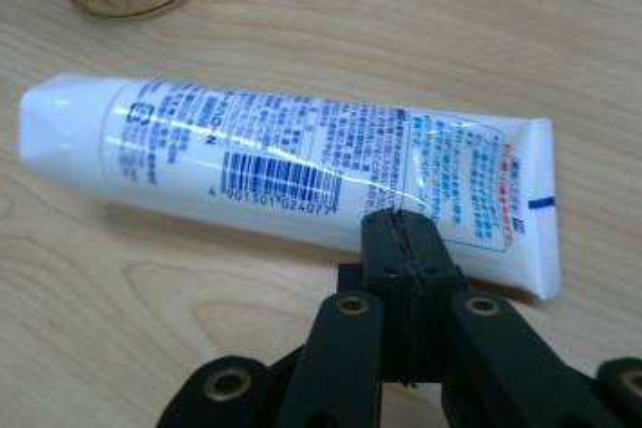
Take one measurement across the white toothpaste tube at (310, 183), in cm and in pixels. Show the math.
True size ≈ 15.4 cm
Opposite edges: (20, 154), (553, 209)
Size in the image = sqrt((553 - 20)^2 + (209 - 154)^2) = 536 px
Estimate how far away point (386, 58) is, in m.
0.16
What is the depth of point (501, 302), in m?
0.07
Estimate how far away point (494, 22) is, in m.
0.16
